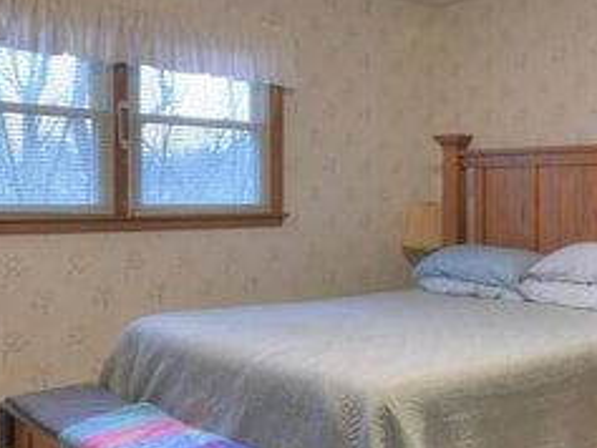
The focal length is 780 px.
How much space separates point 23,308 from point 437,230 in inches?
89.8

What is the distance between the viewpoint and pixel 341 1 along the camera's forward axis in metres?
4.59

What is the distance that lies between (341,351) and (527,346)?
64cm

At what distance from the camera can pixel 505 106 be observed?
4591 millimetres

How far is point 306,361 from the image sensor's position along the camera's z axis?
240cm

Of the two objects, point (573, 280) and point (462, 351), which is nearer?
point (462, 351)

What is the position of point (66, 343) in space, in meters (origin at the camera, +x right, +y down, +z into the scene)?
(-1.03, 0.54, 3.74)

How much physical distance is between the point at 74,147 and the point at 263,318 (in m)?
1.29

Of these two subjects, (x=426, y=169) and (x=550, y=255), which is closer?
(x=550, y=255)

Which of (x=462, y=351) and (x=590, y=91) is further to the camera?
(x=590, y=91)

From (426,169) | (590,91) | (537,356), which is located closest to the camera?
(537,356)

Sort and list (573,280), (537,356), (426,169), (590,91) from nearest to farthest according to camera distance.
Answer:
(537,356)
(573,280)
(590,91)
(426,169)

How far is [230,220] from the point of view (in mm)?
4175

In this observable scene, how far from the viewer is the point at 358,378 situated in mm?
2198

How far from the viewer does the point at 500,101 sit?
4625 millimetres

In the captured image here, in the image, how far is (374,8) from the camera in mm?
4740

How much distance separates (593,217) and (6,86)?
282 centimetres

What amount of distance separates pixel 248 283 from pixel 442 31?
6.88 feet

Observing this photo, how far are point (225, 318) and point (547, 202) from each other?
1910 mm

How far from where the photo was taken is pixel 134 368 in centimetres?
300

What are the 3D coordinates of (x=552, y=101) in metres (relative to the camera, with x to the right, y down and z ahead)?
(1.47, -0.70, 4.33)

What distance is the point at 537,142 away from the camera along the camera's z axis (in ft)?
14.4

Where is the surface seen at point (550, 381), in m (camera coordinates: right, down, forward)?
(0.83, 0.51, 2.48)
